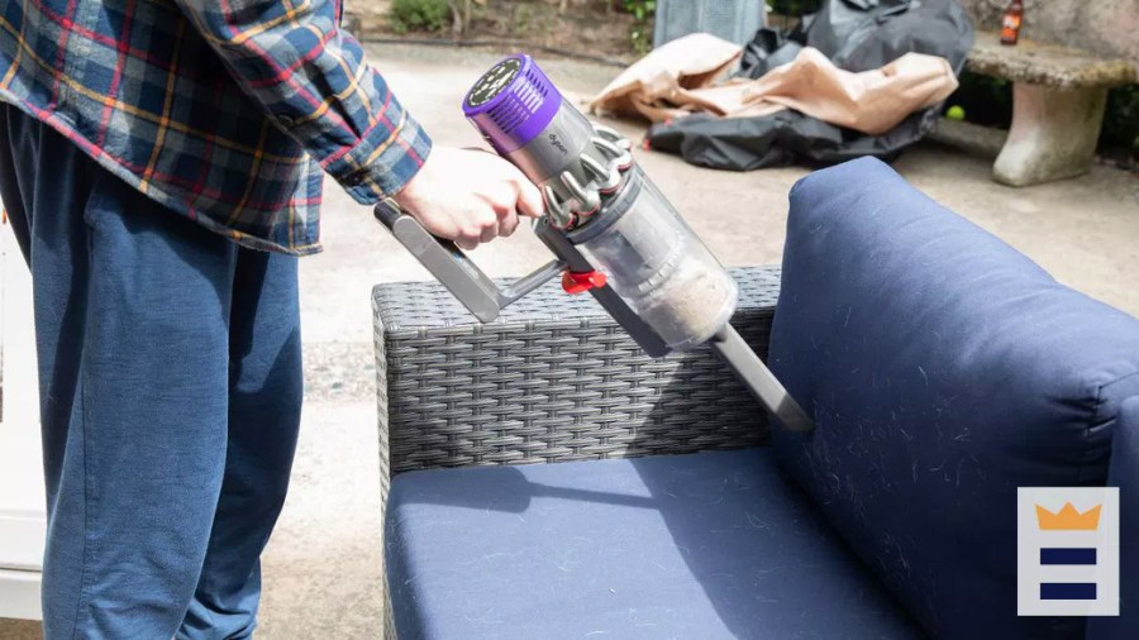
| the transparent dust canister at (658,266) width across (meters) | 0.11 |
| approx. length of the transparent dust canister at (658,266) (meters) | 0.19 |
| camera-to-transparent dust canister at (658,266) distance (meters) | 2.13 |
| the gray wicker weave armrest at (551,381) distance to camera (meters) | 2.45 |
